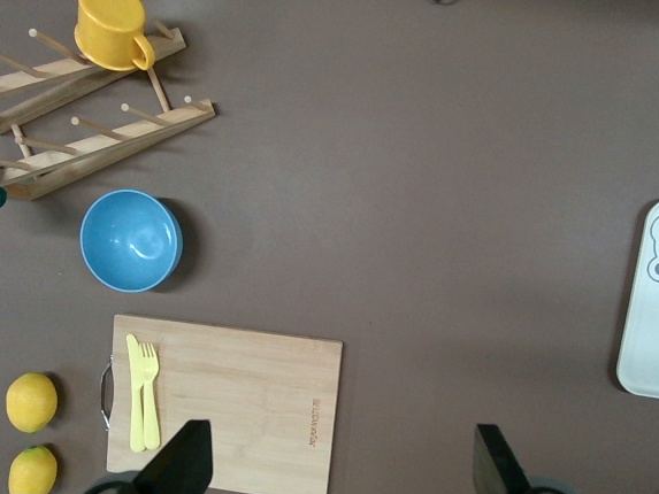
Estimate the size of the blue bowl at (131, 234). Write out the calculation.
True span ≈ 13.2 cm
Edge pixels: (93, 204), (166, 277)
Span in the image = sqrt((166 - 93)^2 + (277 - 204)^2) = 103 px
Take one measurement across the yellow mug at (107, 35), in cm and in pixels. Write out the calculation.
True span ≈ 7.9 cm
Edge pixels: (75, 35), (144, 35)
Span in the image = 144 - 75 = 69 px
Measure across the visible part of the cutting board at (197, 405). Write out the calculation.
True span ≈ 32.4 cm
Edge pixels: (114, 395), (334, 423)
Span in the image = sqrt((334 - 114)^2 + (423 - 395)^2) = 222 px
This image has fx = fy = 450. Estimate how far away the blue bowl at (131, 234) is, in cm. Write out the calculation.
Distance = focal length * true span / span in the image = 450 * 13.2 / 103 = 57.7 cm
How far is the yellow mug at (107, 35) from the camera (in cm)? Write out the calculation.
Distance = focal length * true span / span in the image = 450 * 7.9 / 69 = 51.5 cm
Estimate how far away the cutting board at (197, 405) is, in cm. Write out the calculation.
Distance = focal length * true span / span in the image = 450 * 32.4 / 222 = 65.7 cm
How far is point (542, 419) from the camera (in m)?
0.616
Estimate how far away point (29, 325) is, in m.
0.657
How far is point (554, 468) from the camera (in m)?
0.620
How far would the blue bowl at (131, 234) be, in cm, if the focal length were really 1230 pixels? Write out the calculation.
Distance = focal length * true span / span in the image = 1230 * 13.2 / 103 = 157.6 cm
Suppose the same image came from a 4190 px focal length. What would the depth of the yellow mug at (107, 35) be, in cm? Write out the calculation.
Distance = focal length * true span / span in the image = 4190 * 7.9 / 69 = 479.7 cm
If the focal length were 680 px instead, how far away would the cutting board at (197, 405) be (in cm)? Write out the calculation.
Distance = focal length * true span / span in the image = 680 * 32.4 / 222 = 99.2 cm
